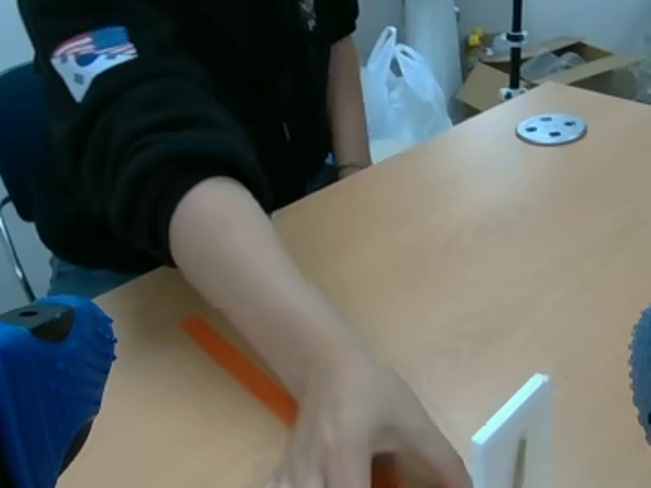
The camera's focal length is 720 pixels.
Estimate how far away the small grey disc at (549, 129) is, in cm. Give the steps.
True size ~ 7.6 cm
Edges: (516, 129), (585, 129)
Size in the image = 585 - 516 = 69 px
Depth = focal length * true size / size in the image = 720 * 7.6 / 69 = 79.3 cm
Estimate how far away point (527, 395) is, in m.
0.292
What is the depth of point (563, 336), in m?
0.534
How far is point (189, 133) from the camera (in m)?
0.554
